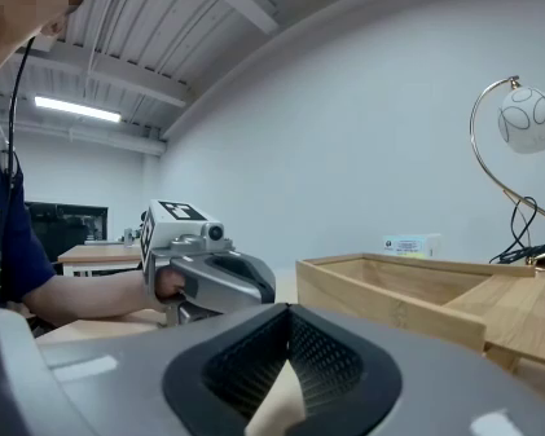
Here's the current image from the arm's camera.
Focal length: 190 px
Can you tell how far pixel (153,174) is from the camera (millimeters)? 2948 mm.
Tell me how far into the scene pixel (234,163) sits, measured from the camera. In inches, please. 66.8 in.
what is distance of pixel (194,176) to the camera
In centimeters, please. 213.5 cm.
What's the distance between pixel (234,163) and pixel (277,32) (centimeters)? 124.6 cm.
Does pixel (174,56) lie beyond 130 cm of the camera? Yes.
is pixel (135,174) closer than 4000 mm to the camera Yes.
